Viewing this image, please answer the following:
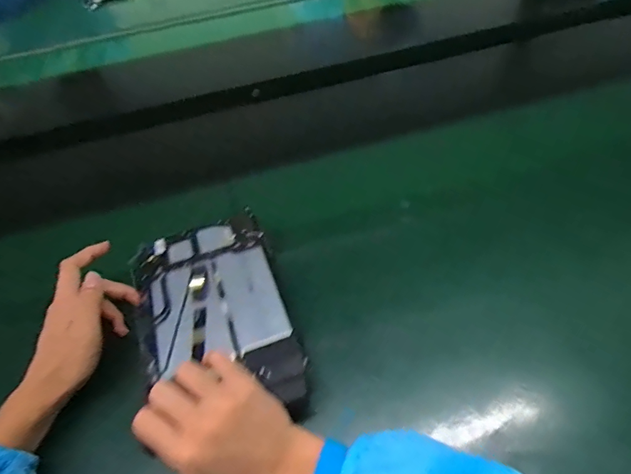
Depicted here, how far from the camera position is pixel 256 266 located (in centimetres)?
48.7

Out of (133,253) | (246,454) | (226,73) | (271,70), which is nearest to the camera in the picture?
(246,454)

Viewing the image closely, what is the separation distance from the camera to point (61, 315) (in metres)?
0.425

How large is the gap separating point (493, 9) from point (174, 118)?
108.8 centimetres

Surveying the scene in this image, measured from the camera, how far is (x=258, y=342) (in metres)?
0.420

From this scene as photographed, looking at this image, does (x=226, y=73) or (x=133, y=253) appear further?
(x=226, y=73)

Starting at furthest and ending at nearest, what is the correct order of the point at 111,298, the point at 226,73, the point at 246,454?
1. the point at 226,73
2. the point at 111,298
3. the point at 246,454

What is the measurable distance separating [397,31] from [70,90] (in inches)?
43.87

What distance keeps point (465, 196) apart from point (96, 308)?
50.8 centimetres

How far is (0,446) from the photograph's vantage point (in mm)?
371

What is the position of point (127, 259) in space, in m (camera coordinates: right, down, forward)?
(-0.229, 0.027, 0.523)

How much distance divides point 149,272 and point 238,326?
0.471 ft

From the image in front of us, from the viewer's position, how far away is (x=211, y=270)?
490 mm

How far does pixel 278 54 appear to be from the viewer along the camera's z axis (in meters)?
1.014

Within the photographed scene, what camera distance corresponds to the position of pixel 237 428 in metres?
0.328

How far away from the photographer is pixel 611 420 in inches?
25.08

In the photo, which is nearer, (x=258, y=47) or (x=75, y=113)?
(x=75, y=113)

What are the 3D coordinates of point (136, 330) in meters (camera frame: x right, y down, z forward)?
(-0.191, 0.099, 0.458)

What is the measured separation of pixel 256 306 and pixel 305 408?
0.111 m

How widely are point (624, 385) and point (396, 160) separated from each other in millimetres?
477

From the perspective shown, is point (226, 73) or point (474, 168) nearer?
point (474, 168)

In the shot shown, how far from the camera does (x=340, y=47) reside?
1.316m

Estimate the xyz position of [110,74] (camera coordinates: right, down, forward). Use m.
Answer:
(-0.315, -0.250, 0.660)
